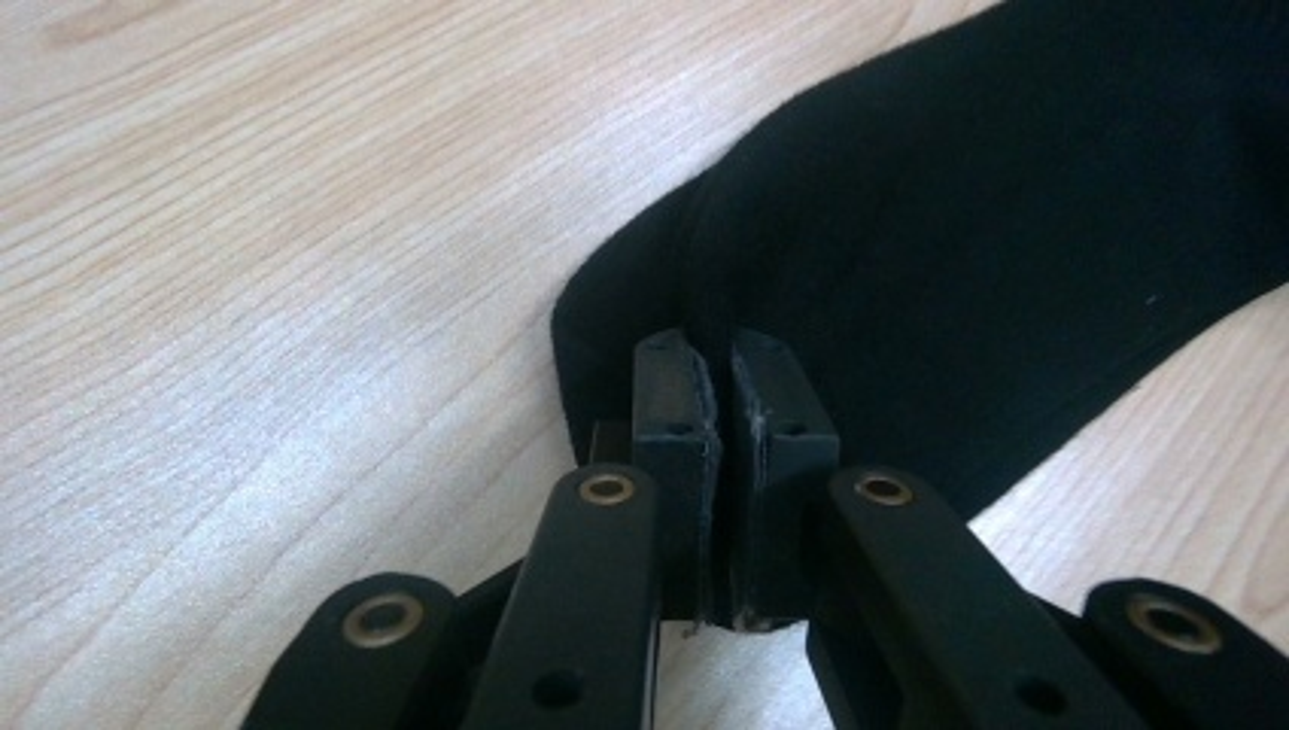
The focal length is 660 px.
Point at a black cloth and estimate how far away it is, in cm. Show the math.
Pixel: (992, 220)
Opposite edges: (825, 86), (1078, 424)
Size in the image = sqrt((1078 - 825)**2 + (424 - 86)**2) = 422 px
True size ~ 8.1 cm
Depth = focal length * true size / size in the image = 660 * 8.1 / 422 = 12.7 cm
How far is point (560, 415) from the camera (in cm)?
11.1
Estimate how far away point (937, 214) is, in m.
0.122
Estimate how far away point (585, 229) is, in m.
0.126
